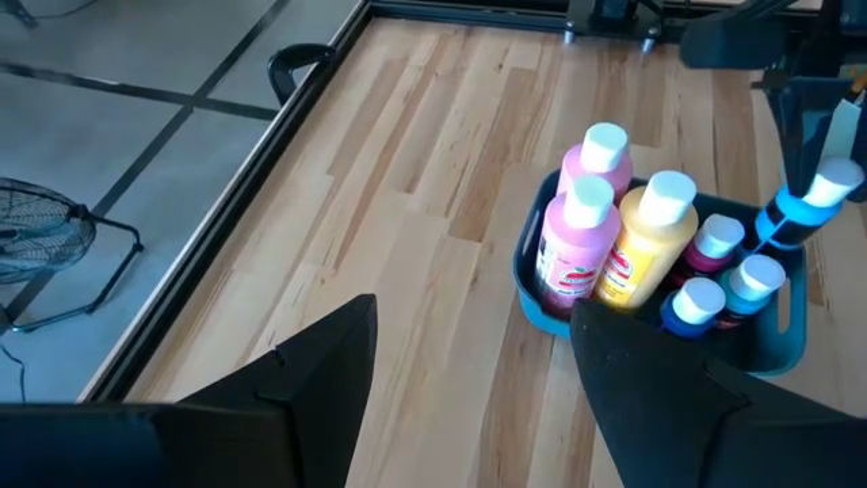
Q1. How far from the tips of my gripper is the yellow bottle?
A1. approx. 20.3 cm

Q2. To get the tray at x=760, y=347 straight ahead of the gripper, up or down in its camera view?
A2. down

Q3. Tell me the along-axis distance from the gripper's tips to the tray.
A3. approx. 19.1 cm

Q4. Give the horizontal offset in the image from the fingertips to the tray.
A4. right by 23.8 cm

